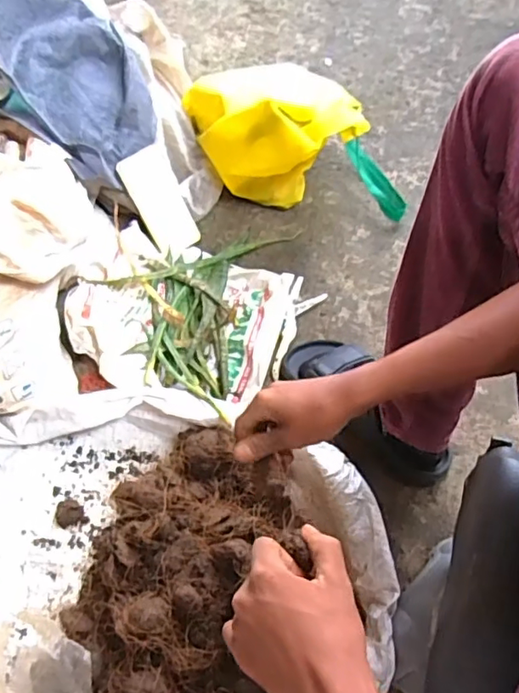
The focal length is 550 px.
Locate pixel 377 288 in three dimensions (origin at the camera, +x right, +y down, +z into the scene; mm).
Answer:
(187, -83, 950)

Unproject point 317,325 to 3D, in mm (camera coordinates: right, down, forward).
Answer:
(88, -25, 914)

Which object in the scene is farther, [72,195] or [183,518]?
[72,195]

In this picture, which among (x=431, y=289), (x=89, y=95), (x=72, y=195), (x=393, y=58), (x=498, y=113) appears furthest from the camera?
(x=393, y=58)

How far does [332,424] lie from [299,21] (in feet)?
3.45

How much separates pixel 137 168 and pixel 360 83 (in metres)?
0.52

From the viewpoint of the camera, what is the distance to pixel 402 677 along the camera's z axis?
0.61 metres

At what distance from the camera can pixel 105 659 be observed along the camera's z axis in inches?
24.88

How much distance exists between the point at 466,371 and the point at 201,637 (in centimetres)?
43.2

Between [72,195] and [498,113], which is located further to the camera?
[72,195]

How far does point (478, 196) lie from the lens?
534mm

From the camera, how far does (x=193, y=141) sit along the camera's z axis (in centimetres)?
104.3

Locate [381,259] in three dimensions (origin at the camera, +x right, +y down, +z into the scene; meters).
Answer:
(0.199, -0.133, 0.981)

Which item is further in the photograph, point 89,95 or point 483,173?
point 89,95

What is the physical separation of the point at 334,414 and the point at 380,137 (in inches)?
30.46

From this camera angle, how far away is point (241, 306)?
0.87 metres

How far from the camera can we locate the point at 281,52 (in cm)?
121.8

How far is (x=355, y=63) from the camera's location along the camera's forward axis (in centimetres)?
121.0

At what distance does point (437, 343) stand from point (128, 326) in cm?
51.4

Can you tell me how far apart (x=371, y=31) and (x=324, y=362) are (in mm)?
795

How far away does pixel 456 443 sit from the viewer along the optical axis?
824mm

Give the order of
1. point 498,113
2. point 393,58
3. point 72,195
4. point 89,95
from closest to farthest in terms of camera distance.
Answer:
point 498,113 < point 72,195 < point 89,95 < point 393,58

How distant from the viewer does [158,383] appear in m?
0.80
